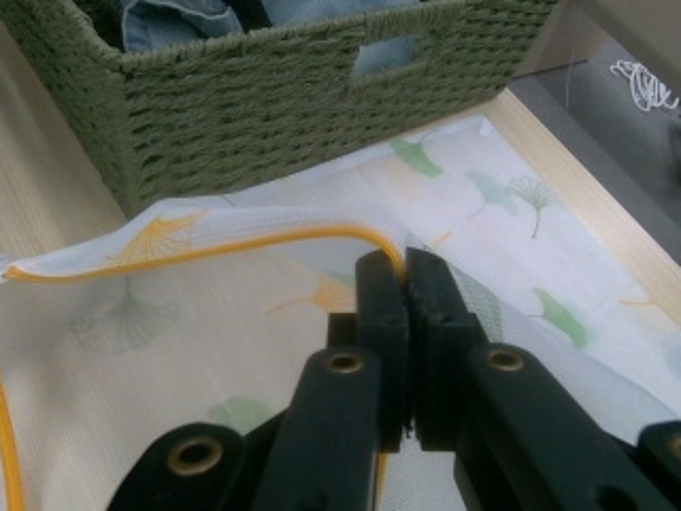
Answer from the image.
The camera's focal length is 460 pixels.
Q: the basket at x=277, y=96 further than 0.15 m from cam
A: Yes.
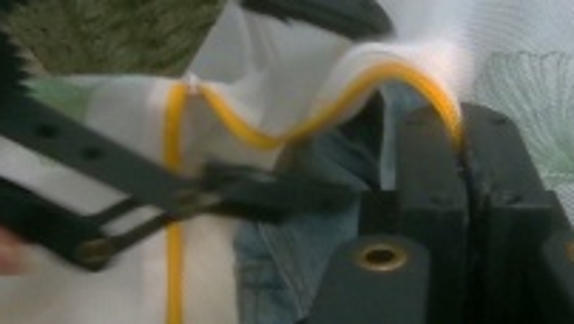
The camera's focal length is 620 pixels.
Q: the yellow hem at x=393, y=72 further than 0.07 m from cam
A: Yes.
